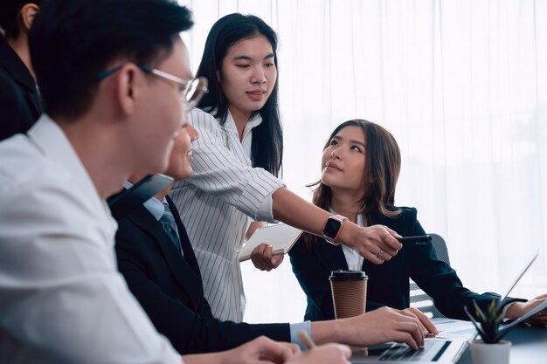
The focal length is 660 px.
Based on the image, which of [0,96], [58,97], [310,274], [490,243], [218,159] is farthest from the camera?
[490,243]

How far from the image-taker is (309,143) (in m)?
4.12

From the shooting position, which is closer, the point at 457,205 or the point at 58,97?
the point at 58,97

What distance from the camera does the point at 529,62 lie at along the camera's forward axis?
3.84m

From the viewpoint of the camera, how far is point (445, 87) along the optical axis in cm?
395

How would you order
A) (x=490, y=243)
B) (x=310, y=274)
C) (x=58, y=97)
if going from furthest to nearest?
(x=490, y=243), (x=310, y=274), (x=58, y=97)

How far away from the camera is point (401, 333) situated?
138 cm

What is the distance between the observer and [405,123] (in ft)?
13.1

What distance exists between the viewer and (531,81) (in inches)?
151

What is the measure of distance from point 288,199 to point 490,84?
2.49 meters

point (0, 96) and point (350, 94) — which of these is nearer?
point (0, 96)

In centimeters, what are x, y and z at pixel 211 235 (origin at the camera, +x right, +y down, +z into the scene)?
(-18, 16, 196)

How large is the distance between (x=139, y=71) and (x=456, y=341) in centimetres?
105

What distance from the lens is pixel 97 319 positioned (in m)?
0.67

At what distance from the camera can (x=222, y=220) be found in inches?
77.9

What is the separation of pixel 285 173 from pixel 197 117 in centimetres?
218

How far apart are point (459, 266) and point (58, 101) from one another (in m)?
3.36

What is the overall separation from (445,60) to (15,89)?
3.19 metres

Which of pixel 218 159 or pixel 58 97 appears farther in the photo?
pixel 218 159

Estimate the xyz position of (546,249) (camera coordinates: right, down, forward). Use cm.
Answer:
(155, 38, 377)

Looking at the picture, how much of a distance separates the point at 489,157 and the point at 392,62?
807 mm

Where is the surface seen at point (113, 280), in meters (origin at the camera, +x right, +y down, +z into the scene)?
(-0.17, 0.10, 0.70)

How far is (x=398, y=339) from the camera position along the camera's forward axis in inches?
54.1
